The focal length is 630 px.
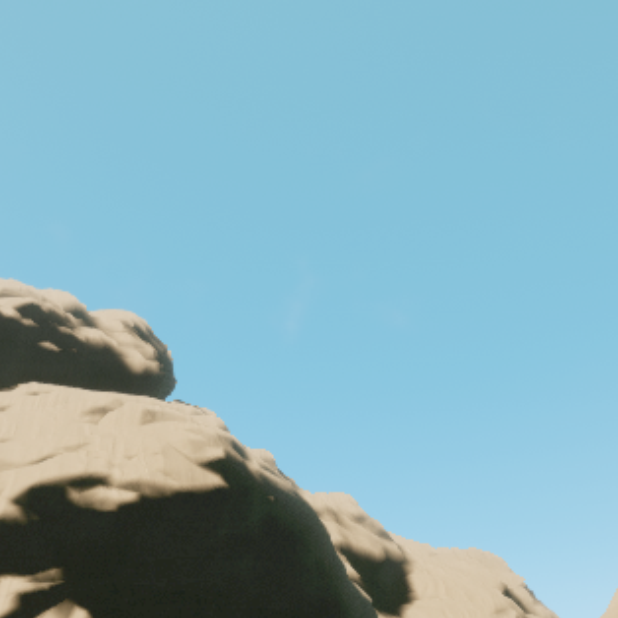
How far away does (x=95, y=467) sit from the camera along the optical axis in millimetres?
37634

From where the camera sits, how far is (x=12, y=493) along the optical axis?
114ft

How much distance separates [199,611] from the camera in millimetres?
37412

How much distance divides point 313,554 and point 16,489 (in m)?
24.3

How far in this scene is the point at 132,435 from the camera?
4359 centimetres

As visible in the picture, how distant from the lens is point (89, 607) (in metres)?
32.3

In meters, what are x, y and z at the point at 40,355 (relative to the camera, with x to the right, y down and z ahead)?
(-26.18, 4.75, 58.88)

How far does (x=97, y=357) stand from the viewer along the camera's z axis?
6587cm

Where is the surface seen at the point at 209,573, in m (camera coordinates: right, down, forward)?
(-6.95, 18.45, 40.68)

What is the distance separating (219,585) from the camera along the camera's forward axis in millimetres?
41156

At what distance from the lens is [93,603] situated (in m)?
32.6

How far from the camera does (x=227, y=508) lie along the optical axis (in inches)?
1682

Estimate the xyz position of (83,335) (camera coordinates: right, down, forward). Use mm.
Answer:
(-24147, 3193, 65345)
